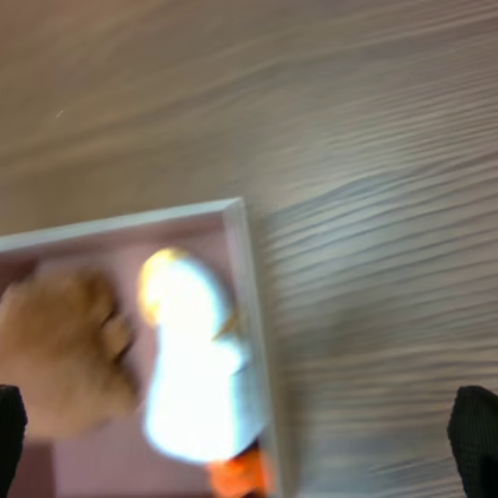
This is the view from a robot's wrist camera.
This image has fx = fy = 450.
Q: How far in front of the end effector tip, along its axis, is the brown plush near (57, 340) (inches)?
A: 6.3in
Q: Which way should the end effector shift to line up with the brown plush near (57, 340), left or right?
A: Left
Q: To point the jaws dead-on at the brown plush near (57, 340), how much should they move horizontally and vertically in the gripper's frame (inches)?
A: 4.3in to the left and 3.9in down
